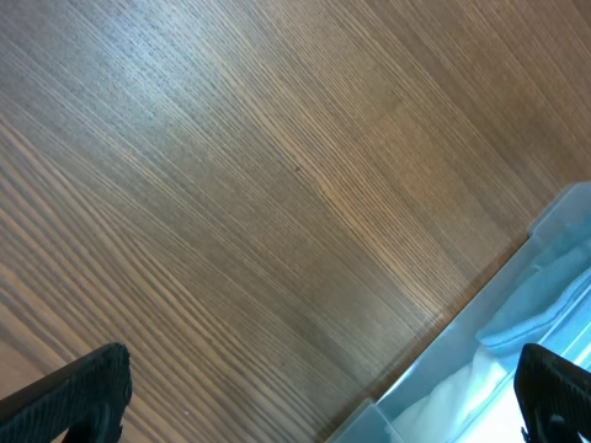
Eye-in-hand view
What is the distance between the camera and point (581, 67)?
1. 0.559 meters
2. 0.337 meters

2

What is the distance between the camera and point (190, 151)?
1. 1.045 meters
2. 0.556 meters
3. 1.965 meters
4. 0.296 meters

4

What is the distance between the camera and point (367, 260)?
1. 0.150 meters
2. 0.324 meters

2

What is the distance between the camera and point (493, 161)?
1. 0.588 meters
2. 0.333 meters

2

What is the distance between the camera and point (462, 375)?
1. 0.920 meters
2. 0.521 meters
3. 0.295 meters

3

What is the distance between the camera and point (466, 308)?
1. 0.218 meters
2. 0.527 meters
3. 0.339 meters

3

